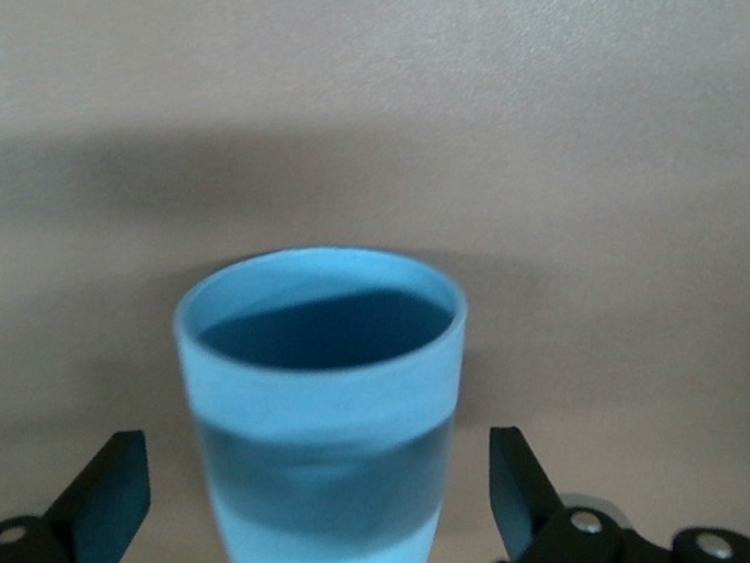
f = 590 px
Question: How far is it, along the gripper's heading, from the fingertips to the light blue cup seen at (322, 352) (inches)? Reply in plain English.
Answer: Along the tool axis, the light blue cup sits beyond the tool tip by 1.7 in.

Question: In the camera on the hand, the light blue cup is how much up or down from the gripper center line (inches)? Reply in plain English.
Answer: Viewed through the wrist-mounted camera, the light blue cup is displaced vertically from the gripper's boresight by 0.5 in up.

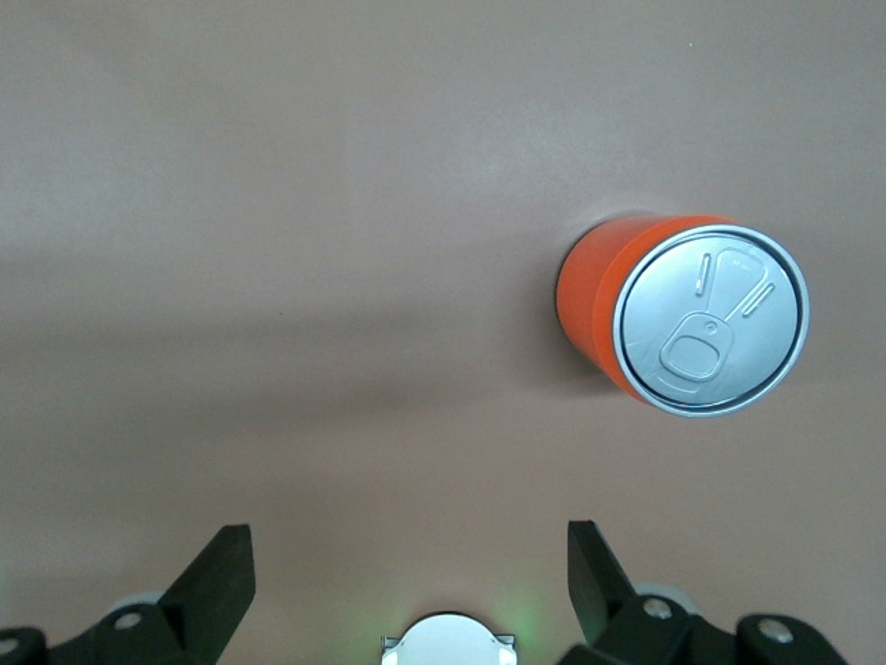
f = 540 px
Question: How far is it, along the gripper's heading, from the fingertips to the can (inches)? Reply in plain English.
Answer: Along the tool axis, the can sits beyond the tool tip by 11.5 in.

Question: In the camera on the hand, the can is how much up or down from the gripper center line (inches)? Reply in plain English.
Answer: Viewed through the wrist-mounted camera, the can is displaced vertically from the gripper's boresight by 1.9 in up.

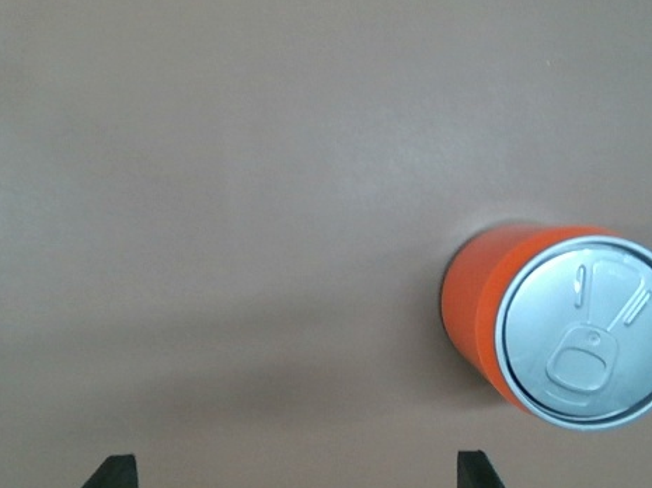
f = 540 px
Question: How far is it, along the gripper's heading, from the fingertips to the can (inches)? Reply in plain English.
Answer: Along the tool axis, the can sits beyond the tool tip by 11.4 in.

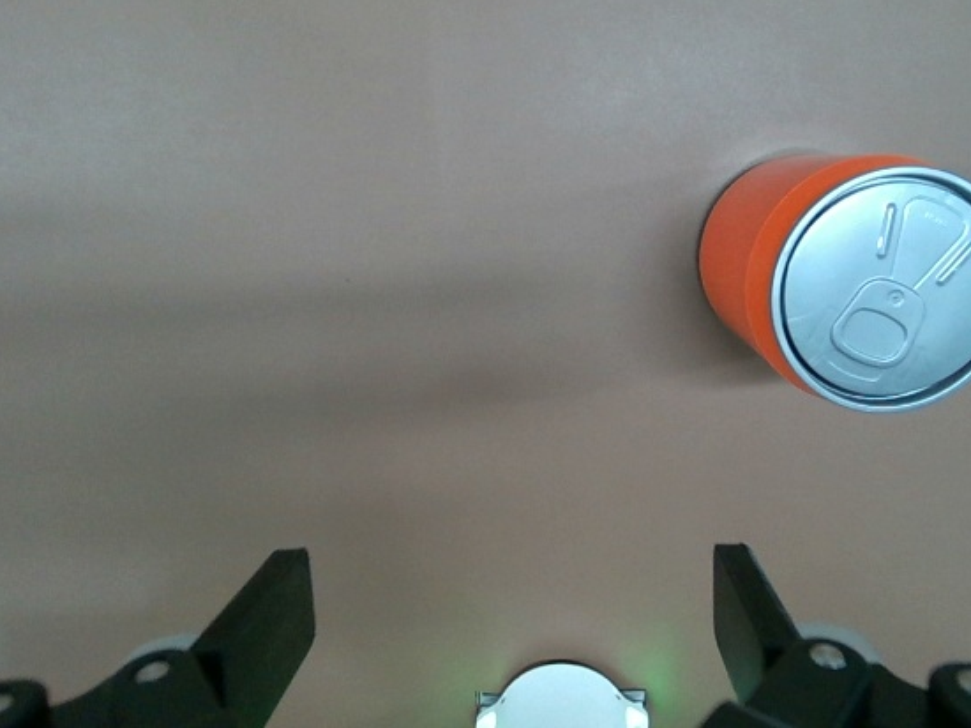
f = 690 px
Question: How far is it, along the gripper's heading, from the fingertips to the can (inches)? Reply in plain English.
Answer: Along the tool axis, the can sits beyond the tool tip by 11.5 in.

